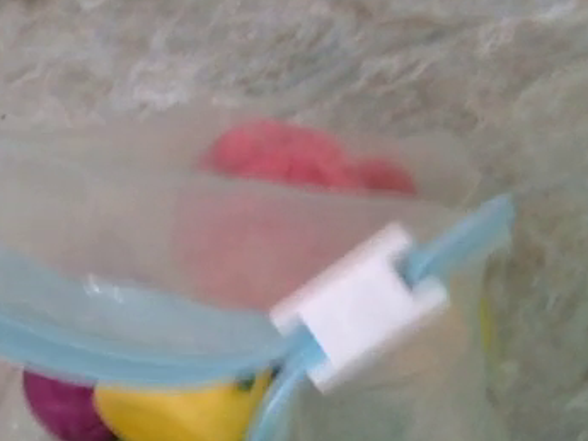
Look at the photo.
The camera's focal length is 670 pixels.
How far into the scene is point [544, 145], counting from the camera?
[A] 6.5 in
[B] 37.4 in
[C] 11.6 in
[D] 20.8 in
C
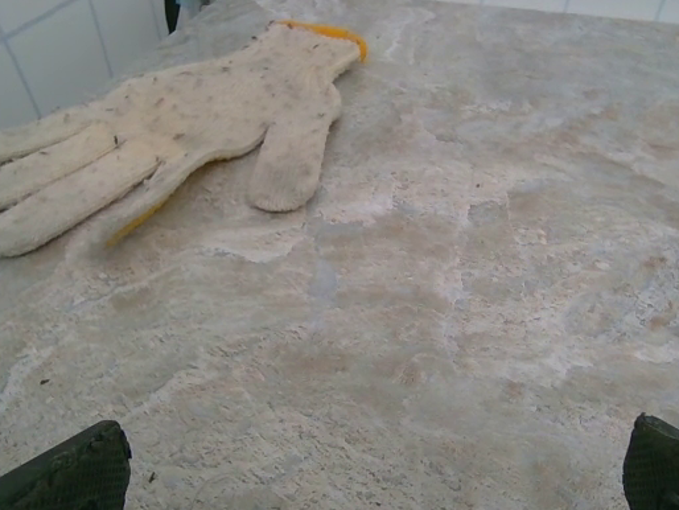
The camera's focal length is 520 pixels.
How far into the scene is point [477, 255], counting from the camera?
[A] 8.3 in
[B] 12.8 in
A
